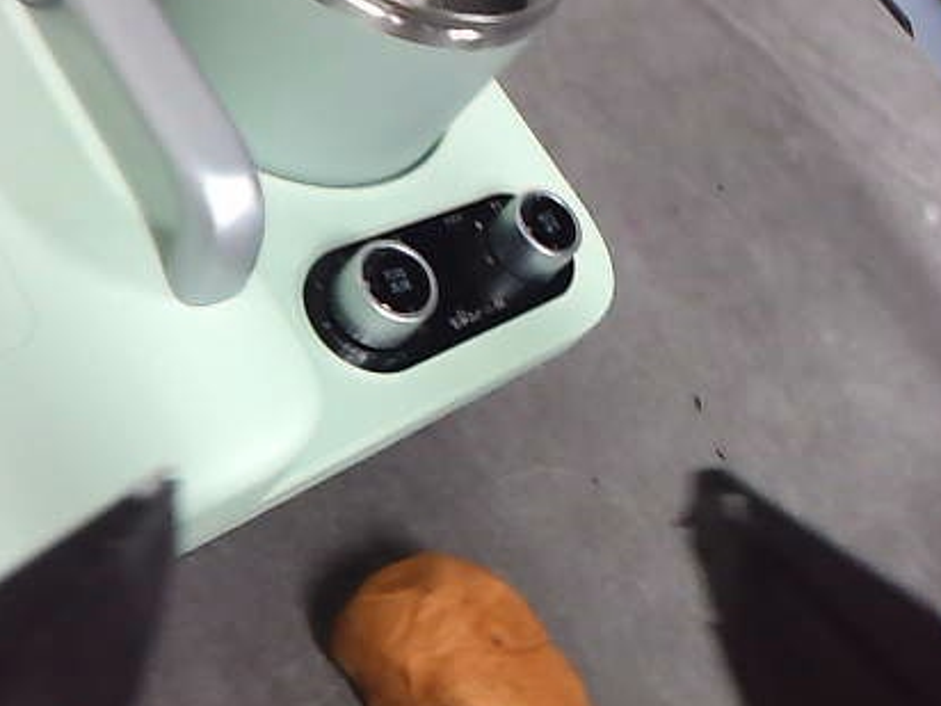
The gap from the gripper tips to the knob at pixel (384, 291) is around 8.8 inches.
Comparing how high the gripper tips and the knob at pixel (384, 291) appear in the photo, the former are lower.
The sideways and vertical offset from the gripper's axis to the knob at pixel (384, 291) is 0.7 inches left and 2.4 inches down.
